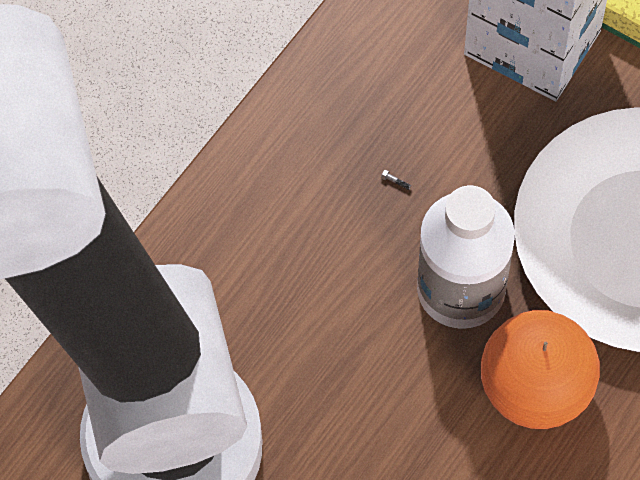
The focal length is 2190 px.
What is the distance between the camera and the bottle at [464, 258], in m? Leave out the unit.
1.34
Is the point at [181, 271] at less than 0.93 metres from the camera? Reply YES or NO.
NO.
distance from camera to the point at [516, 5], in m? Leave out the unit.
1.41
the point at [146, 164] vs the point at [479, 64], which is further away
point at [146, 164]
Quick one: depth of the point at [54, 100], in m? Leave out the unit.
0.96
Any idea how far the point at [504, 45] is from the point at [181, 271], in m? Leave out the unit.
0.33
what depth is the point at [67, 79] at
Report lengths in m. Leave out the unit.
0.98
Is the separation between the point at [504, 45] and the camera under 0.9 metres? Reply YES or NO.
NO.
